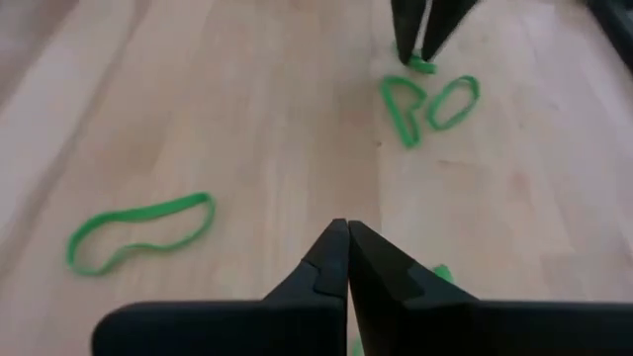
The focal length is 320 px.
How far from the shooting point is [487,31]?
1.119ft

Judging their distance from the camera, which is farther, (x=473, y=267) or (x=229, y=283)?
(x=473, y=267)

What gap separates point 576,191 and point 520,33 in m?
0.205

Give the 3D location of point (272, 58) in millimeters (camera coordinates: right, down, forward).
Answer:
(-36, -96, 255)

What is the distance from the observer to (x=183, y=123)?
0.683ft

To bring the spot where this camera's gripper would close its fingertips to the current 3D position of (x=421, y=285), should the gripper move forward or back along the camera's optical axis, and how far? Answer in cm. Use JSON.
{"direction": "back", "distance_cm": 4.5}

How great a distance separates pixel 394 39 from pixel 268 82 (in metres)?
0.138

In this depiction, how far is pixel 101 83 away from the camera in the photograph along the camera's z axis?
0.211 m

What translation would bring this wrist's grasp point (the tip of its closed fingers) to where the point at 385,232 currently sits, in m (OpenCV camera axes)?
(0.031, 0.015, 0.088)

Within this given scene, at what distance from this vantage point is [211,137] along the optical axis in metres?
0.207

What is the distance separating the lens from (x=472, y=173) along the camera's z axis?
23.5cm

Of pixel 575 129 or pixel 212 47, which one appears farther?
pixel 575 129

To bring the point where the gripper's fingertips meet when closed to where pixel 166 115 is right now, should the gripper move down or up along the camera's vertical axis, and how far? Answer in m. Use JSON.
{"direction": "up", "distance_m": 0.061}

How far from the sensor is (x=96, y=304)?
149mm

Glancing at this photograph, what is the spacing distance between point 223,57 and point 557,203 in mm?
276

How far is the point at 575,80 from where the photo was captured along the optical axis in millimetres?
325

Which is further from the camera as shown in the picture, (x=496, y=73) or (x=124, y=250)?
(x=496, y=73)

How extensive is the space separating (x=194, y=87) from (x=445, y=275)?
20.7cm

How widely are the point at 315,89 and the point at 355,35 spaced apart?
85 mm

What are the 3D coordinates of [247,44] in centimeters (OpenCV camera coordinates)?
(-5.6, -10.9, 25.7)

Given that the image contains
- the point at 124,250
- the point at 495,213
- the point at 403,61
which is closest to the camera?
the point at 124,250

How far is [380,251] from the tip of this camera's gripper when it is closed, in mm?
28

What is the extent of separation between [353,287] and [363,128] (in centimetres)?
16.4

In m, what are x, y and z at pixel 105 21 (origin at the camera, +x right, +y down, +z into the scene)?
(-0.161, -0.120, 0.240)

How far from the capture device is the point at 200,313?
1.34 inches

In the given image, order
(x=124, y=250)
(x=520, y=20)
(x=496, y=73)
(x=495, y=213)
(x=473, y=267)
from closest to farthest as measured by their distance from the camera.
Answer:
(x=124, y=250)
(x=473, y=267)
(x=495, y=213)
(x=496, y=73)
(x=520, y=20)

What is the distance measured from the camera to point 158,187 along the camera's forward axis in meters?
0.183
